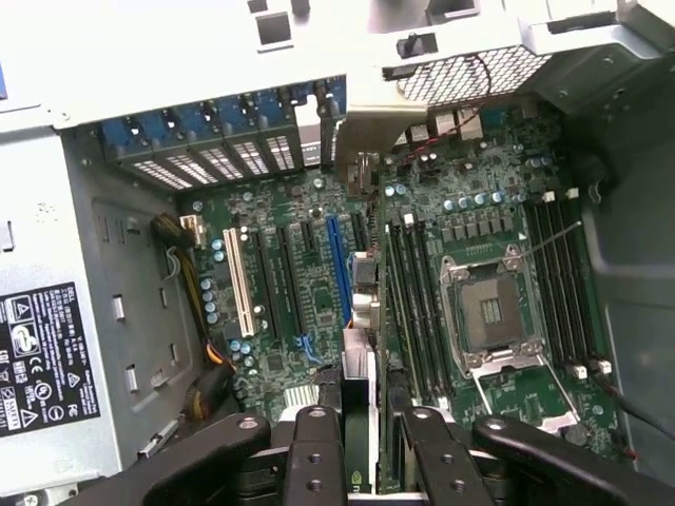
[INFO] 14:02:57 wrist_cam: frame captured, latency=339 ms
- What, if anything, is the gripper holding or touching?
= It seems to be holding a thin, upright circuit card seen edge-on between its black fingers.
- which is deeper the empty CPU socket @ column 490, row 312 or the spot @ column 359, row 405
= empty CPU socket
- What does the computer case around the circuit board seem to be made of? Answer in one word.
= Metal
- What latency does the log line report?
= 339 ms
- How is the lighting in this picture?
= The scene is brightly lit, with the top of the picture washed out to white.
